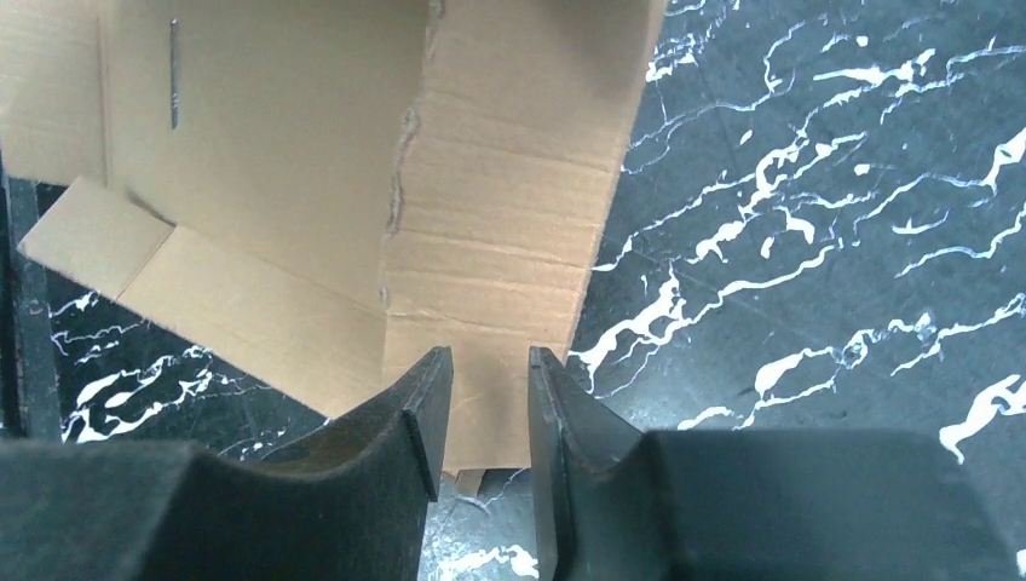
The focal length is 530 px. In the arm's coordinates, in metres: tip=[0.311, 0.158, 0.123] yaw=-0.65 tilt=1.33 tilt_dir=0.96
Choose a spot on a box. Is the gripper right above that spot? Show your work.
Box: at (340, 168)
Going straight down, the gripper lands at: (500, 380)
Error right in the picture ≈ -0.082 m
Error up in the picture ≈ 0.116 m
Picture right, in the arm's axes = (cos(yaw), sin(yaw)) = (cos(-0.65), sin(-0.65)) = (0.796, -0.605)
Picture up, in the arm's axes = (-sin(yaw), cos(yaw)) = (0.605, 0.796)
Move = error right × picture right + error up × picture up = -0.082 × (0.796, -0.605) + 0.116 × (0.605, 0.796) = (0.005, 0.142) m
Target = tip + move = (0.311, 0.158) + (0.005, 0.142) = (0.316, 0.300) m
Distance to move = √(0.005² + 0.142²) = 0.142 m
Lined up (within 0.02 m)? 0.142 ≥ 0.02, so no
